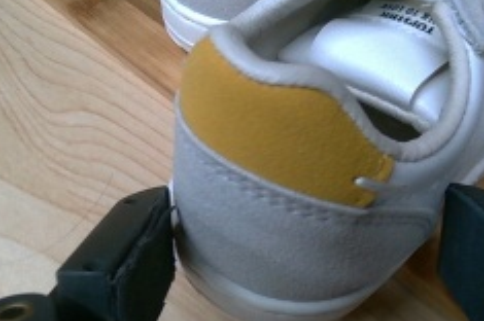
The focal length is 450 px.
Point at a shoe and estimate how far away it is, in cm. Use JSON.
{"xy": [318, 93], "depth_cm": 6.9}
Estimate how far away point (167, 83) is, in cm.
17.5
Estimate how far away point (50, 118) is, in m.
0.172
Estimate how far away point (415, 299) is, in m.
0.134
